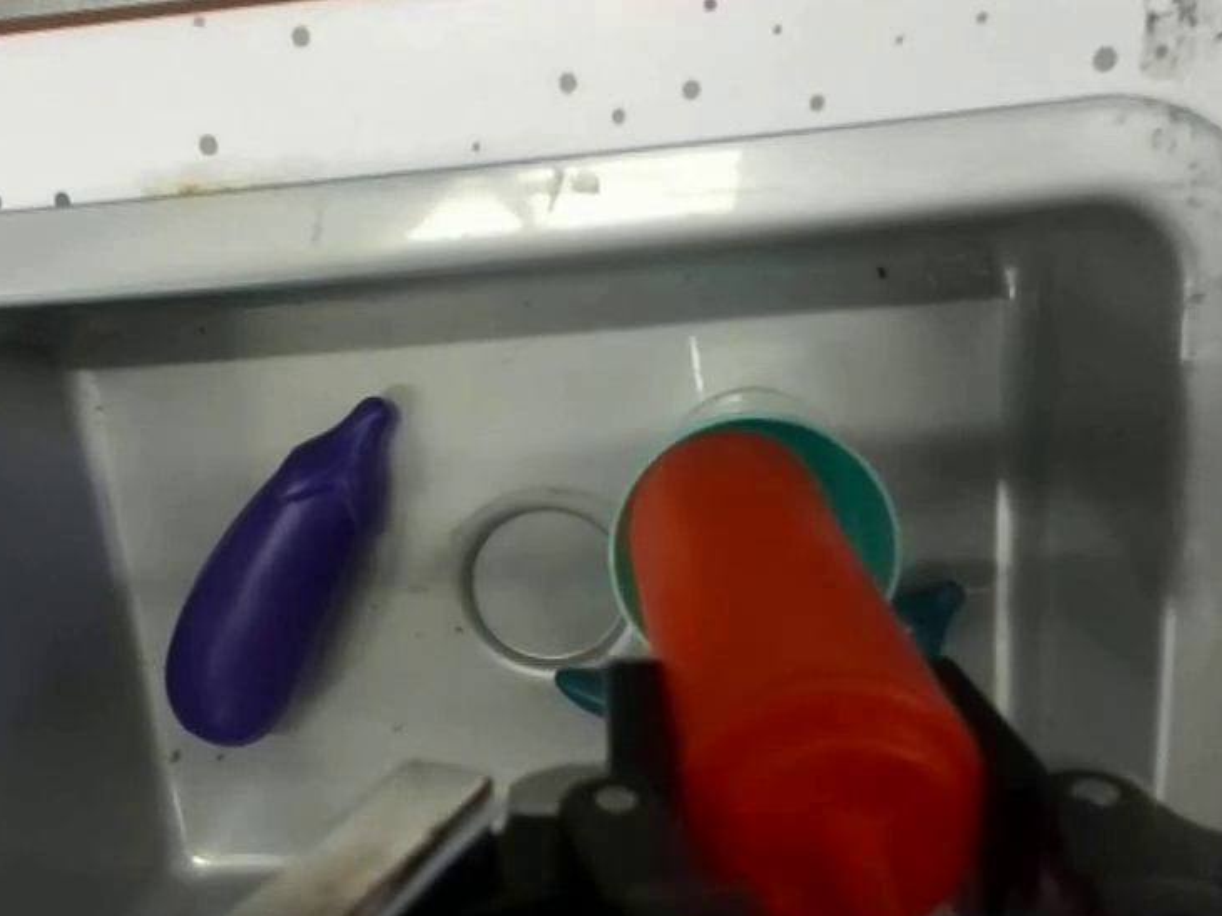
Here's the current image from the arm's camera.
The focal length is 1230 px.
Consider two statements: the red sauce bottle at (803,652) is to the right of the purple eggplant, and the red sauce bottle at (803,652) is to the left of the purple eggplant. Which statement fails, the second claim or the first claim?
The second claim
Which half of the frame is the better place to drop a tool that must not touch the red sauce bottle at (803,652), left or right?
Left
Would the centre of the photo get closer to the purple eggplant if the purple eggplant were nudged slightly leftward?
No
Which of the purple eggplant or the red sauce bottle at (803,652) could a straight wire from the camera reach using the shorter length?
The red sauce bottle
